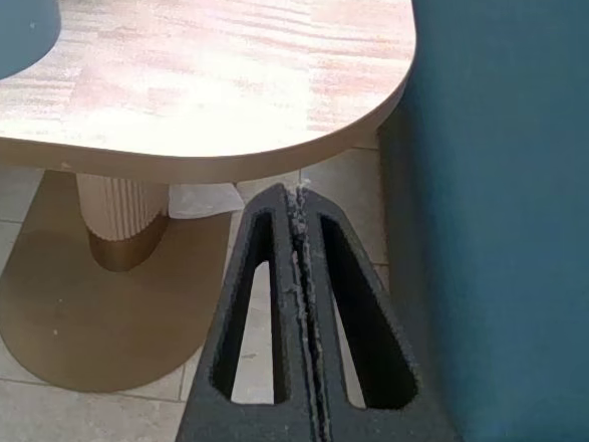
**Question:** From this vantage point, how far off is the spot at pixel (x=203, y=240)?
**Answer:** 48.9 in

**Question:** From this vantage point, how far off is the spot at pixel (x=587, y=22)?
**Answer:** 42.8 in

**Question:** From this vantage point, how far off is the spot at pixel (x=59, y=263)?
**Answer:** 45.8 in

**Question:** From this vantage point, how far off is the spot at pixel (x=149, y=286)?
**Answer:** 45.5 in

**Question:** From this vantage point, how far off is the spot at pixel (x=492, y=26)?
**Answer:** 41.3 in

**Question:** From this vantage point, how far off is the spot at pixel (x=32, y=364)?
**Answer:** 40.5 in

